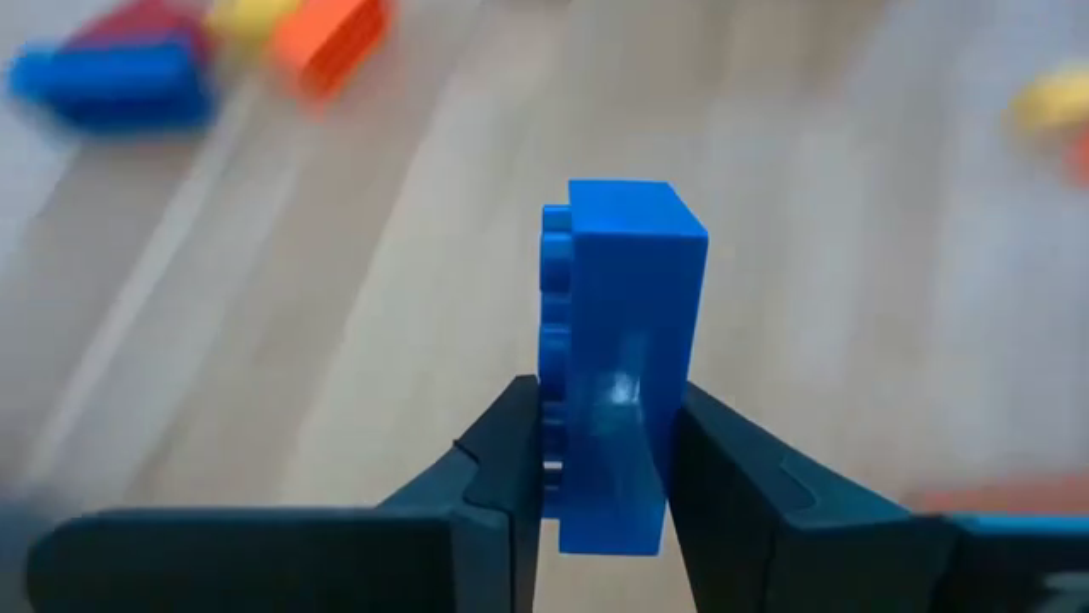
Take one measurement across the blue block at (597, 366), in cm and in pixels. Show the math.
Real span ≈ 2.5 cm
Edge pixels: (537, 364), (687, 370)
Apparent span = √((687 − 537)² + (370 − 364)²) = 150 px
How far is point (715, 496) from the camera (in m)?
0.07
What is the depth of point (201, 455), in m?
0.23
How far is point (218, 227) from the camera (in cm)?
25.8
